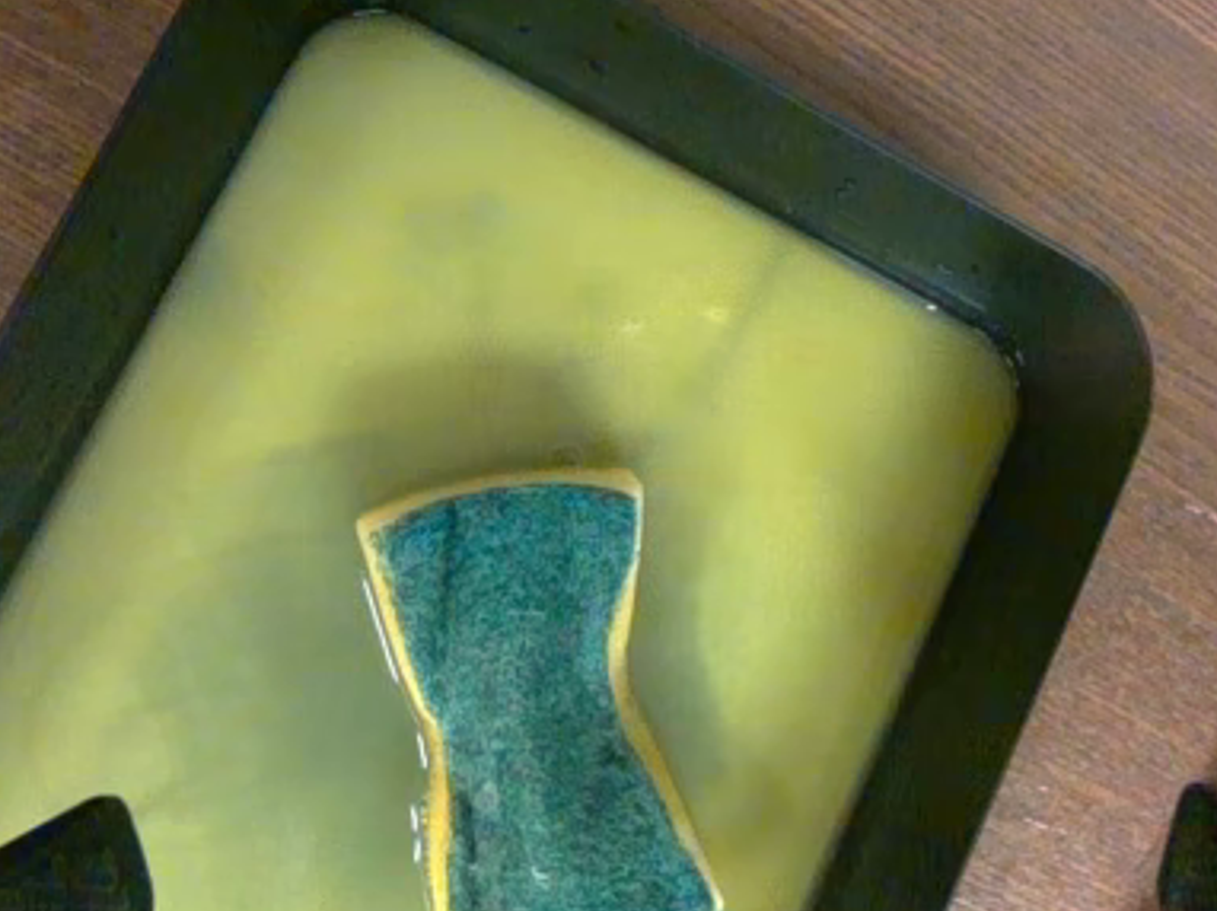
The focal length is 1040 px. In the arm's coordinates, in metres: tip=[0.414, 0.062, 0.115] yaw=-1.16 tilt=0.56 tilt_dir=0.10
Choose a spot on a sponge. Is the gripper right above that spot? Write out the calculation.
Sponge: at (571, 883)
Where the gripper would land: (559, 706)
Error right in the picture ≈ 0.002 m
Error up in the picture ≈ -0.030 m
Picture right, in the arm's axes = (cos(yaw), sin(yaw)) = (cos(-1.16), sin(-1.16)) = (0.399, -0.917)
Picture up, in the arm's axes = (-sin(yaw), cos(yaw)) = (0.917, 0.399)
Move = error right × picture right + error up × picture up = 0.002 × (0.399, -0.917) + (-0.030) × (0.917, 0.399) = (-0.027, -0.014) m
New position = tip + move = (0.414, 0.062) + (-0.027, -0.014) = (0.387, 0.048) m
Distance to move = √((-0.027)² + (-0.014)²) = 0.030 m
Lined up (within 0.02 m)? 0.030 ≥ 0.02, so no
